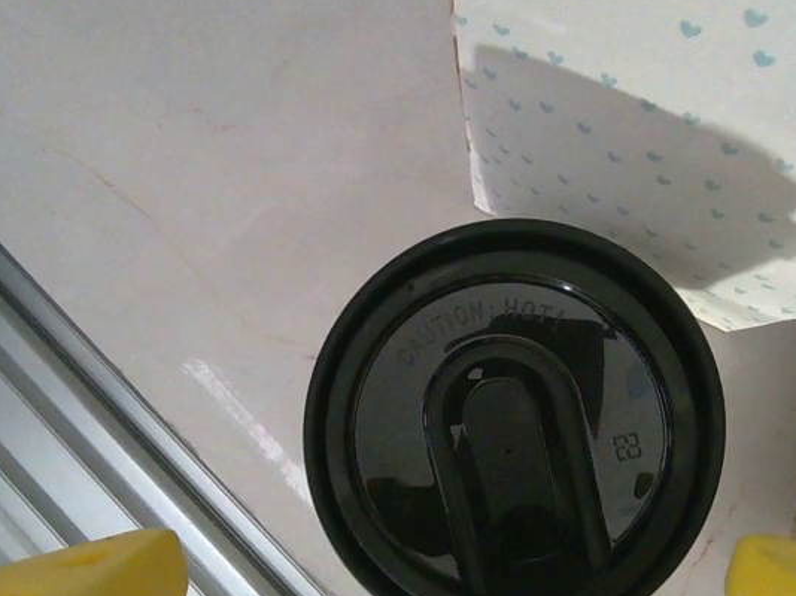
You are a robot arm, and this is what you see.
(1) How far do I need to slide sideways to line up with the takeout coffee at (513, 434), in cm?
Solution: Right by 1.1 cm.
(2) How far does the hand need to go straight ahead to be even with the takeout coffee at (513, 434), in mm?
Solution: About 24 mm.
